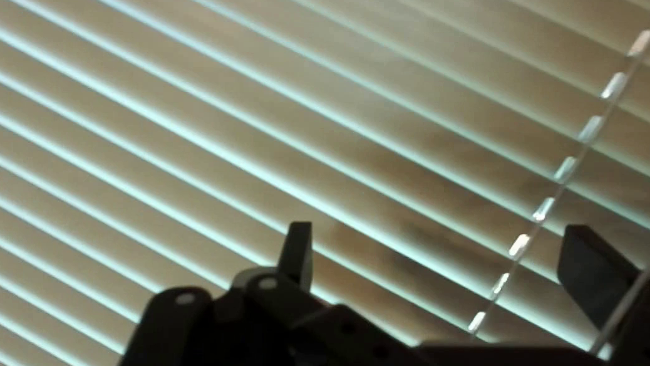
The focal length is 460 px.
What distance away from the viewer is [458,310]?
0.674ft

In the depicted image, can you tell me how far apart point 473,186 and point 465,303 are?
2.10 inches

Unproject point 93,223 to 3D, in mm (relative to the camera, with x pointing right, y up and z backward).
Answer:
(-116, -20, -236)

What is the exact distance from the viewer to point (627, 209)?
0.617 feet

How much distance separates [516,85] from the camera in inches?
7.56

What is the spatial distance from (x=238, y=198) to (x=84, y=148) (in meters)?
0.082

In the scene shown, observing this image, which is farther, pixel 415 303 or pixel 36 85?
pixel 36 85

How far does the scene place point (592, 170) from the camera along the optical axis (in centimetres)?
18.9

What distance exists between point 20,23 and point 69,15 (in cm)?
2.7

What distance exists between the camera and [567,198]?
0.192 meters

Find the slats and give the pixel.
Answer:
[131,105]

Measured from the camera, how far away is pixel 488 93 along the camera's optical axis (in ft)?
0.637

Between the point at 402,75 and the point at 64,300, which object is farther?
the point at 64,300

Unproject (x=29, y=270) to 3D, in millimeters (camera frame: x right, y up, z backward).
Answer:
(-152, -45, -245)

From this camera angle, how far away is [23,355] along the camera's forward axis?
0.250 metres

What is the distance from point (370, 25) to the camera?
7.91 inches

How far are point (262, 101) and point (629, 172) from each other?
0.162 meters
